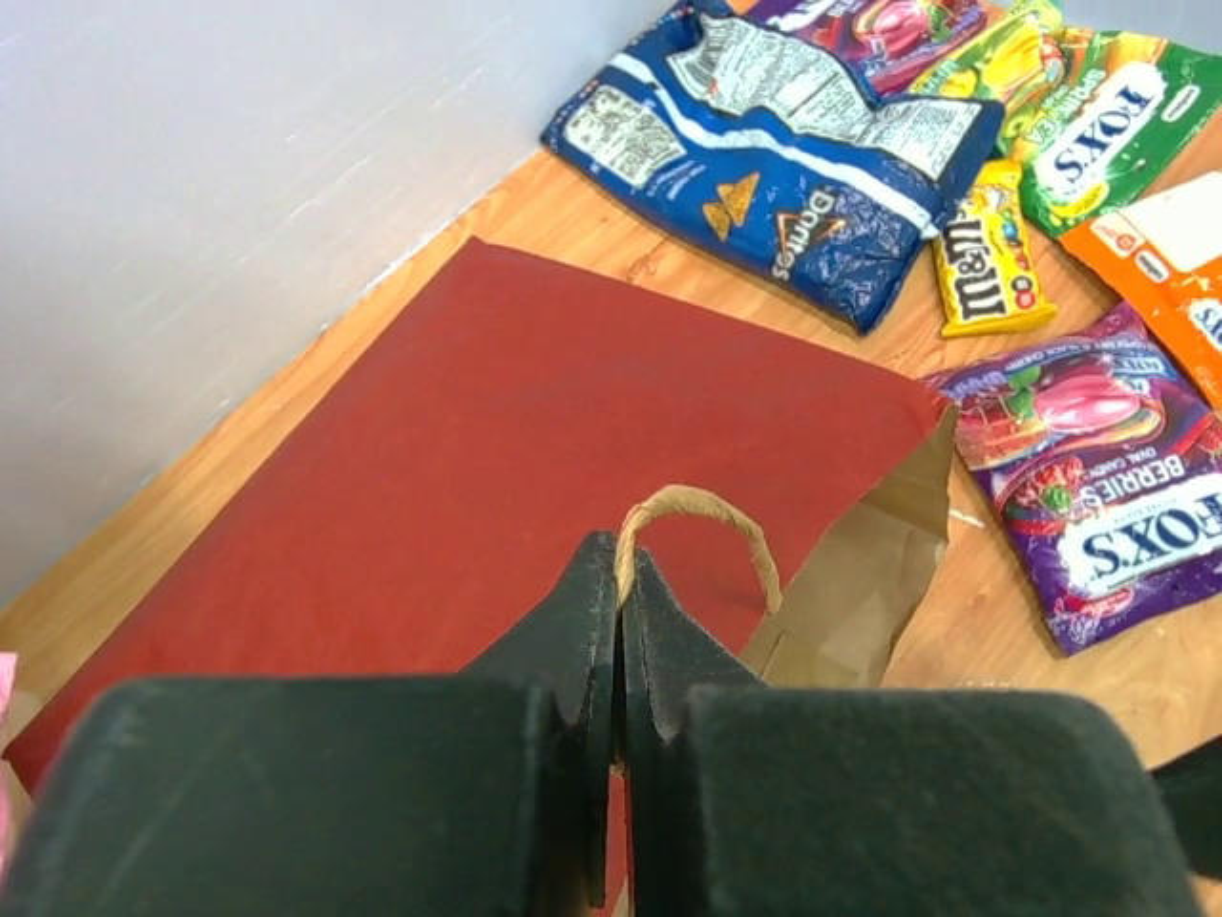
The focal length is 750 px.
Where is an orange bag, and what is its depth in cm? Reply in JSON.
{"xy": [1156, 249], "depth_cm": 43.7}
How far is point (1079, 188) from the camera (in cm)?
46.9
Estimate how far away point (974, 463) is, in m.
0.40
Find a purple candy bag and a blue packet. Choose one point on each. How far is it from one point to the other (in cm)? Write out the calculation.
Purple candy bag: pixel (1089, 440), depth ≈ 38.1 cm
Blue packet: pixel (722, 125), depth ≈ 52.7 cm
Gap in the image plane ≈ 28.5 cm
Depth gap = 52.7 − 38.1 = 14.6 cm
Straight-line distance = √(gap in the image plane² + depth gap²) = √(28.5² + 14.6²) = 32.0 cm
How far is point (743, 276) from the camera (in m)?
0.50
